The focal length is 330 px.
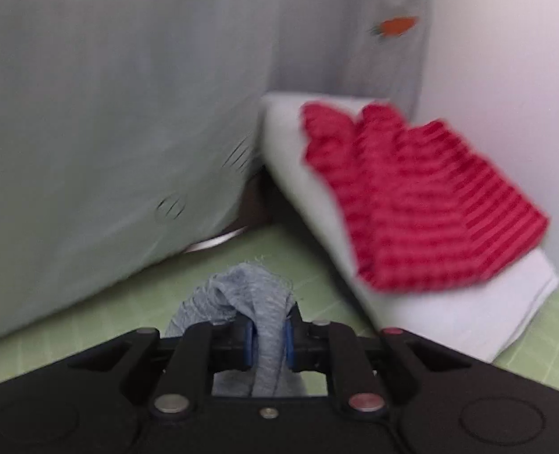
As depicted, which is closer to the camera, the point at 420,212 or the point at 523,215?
the point at 420,212

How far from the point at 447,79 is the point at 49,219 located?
0.492 m

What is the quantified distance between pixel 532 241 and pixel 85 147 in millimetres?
430

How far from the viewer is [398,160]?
28.2cm

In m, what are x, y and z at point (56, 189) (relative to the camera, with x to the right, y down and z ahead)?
(-0.185, -0.031, 0.229)

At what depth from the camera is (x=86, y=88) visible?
198mm

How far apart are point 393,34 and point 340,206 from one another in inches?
11.92

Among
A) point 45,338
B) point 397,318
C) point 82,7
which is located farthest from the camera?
point 45,338

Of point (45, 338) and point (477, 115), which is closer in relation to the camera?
point (45, 338)

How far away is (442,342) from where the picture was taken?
0.724 ft

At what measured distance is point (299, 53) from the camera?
15.00 inches

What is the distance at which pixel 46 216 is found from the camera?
0.235 metres

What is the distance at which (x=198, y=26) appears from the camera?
234 millimetres

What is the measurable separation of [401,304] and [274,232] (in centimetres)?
23.8

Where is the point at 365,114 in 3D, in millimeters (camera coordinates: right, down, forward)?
(83, -108, 300)

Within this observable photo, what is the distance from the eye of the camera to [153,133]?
0.868ft

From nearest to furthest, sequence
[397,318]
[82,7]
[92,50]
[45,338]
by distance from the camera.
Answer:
[82,7]
[92,50]
[397,318]
[45,338]

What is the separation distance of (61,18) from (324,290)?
349 mm

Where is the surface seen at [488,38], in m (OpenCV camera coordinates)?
(0.264, -0.236, 0.305)

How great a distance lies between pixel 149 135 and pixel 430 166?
25.6cm

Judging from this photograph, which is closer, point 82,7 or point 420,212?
point 82,7

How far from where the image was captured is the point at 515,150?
32.8 cm

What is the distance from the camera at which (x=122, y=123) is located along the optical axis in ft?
0.791
